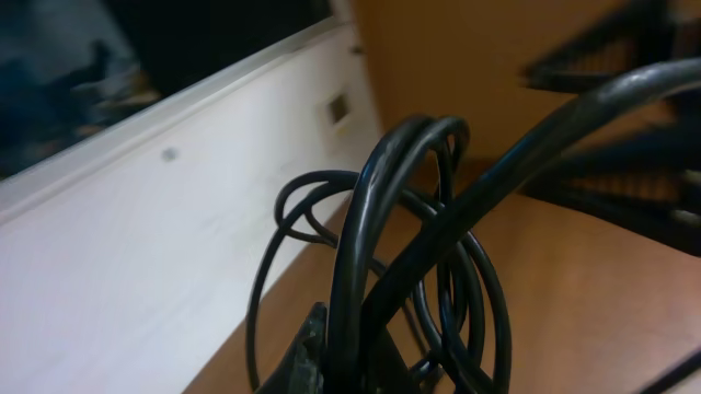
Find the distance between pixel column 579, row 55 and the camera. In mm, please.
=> 211 millimetres
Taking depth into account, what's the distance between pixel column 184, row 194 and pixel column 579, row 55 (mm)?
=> 521 millimetres
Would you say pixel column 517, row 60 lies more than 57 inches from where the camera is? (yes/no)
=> No
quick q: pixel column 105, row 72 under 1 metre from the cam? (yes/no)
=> Yes
